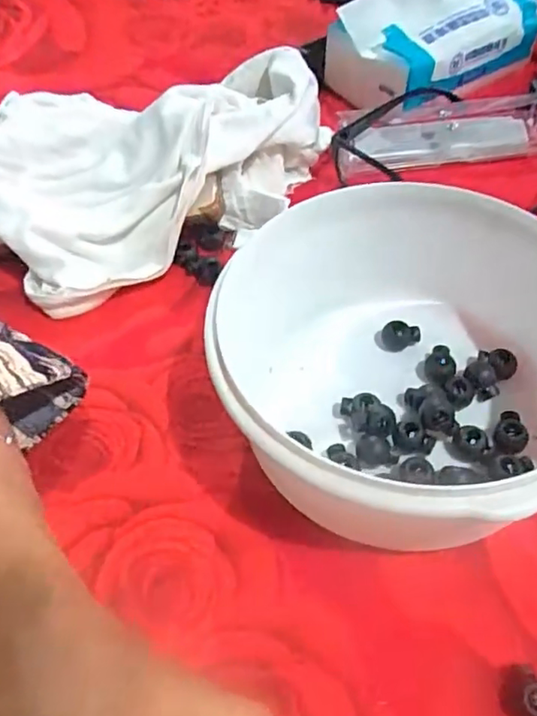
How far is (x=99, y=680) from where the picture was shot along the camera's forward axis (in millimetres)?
167

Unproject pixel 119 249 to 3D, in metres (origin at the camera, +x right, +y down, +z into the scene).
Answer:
(-0.085, -0.063, 0.345)

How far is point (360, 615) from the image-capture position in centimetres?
23.6

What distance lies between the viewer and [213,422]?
0.979 feet

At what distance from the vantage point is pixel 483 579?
23.8cm

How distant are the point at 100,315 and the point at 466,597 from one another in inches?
9.31

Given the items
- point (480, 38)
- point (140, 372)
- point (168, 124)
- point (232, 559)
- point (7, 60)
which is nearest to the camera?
point (232, 559)

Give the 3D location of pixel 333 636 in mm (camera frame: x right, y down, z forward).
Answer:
(26, 108, 233)

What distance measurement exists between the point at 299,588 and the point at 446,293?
0.565 ft

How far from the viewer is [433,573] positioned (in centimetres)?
24.0

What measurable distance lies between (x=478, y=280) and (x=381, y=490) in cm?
16.1

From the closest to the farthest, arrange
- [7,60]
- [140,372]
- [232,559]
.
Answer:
1. [232,559]
2. [140,372]
3. [7,60]

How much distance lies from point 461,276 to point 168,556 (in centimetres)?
20.0

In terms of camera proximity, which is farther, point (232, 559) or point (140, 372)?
point (140, 372)

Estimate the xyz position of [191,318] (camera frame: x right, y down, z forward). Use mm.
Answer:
(-43, -22, 338)

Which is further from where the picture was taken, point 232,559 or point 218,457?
point 218,457

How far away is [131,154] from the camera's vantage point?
37.6cm

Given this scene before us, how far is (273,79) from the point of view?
40.9cm

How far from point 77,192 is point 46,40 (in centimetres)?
29.3

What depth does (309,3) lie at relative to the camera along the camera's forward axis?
2.018ft

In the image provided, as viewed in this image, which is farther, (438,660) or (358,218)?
(358,218)

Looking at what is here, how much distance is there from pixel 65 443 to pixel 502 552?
202 mm

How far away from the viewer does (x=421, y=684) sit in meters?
0.22
